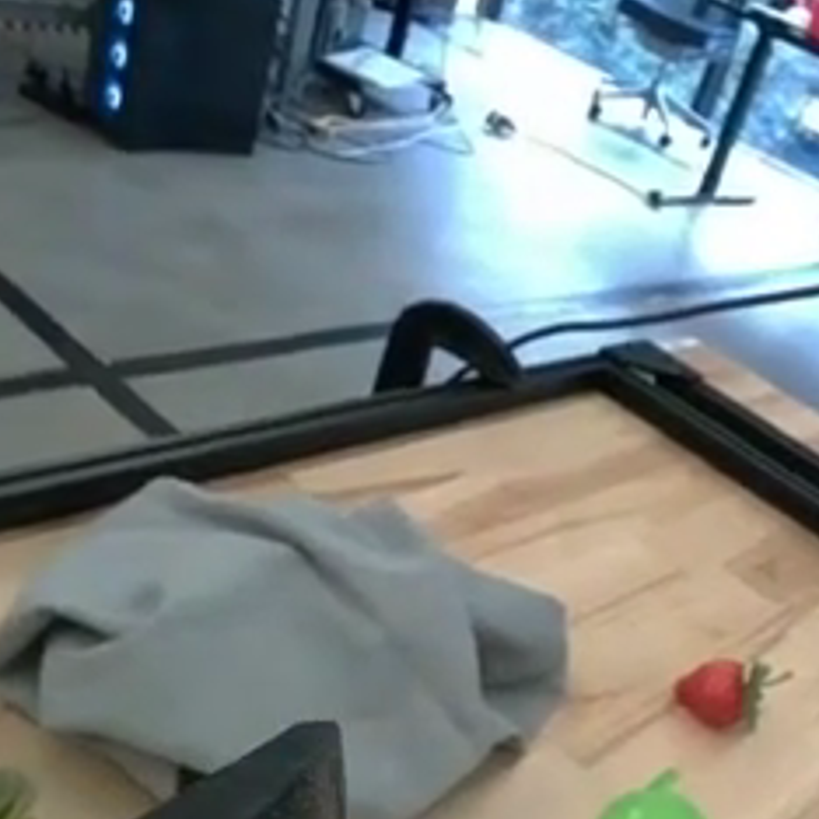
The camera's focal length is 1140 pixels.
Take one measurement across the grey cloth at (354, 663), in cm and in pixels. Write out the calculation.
True span ≈ 23.0 cm
Endpoints: (18, 599), (554, 702)
Apparent span = √((554 - 18)² + (702 - 599)²) = 546 px
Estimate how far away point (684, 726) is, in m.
0.550
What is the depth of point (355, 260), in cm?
323.5
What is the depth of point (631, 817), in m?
0.426
